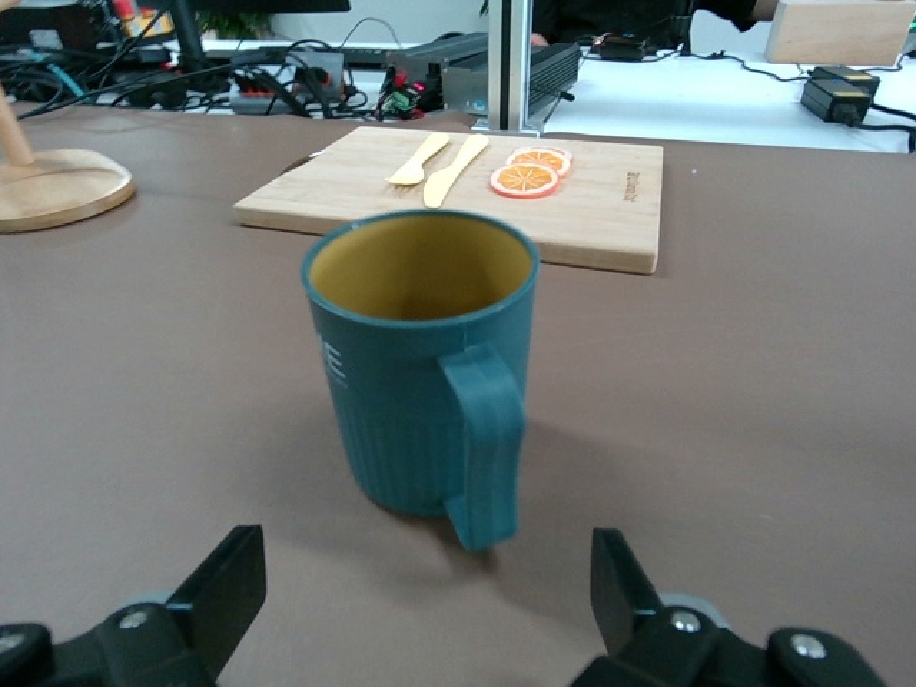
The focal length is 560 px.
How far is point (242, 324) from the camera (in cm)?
33.3
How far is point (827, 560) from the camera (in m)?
0.200
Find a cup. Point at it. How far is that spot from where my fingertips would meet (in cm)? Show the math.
Where the fingertips would meet: pixel (427, 559), depth ≈ 16.4 cm
Cup: pixel (422, 359), depth ≈ 16.7 cm
Forward = object depth − fingertip depth = 16.7 − 16.4 = 0.3 cm
Right of the fingertips ≈ -0.2 cm
Down from the fingertips ≈ -5.9 cm
Distance = √(forward² + right² + down²) = √(0.3² + (-0.2)² + (-5.9)²) = 5.9 cm
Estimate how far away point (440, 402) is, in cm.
17.7
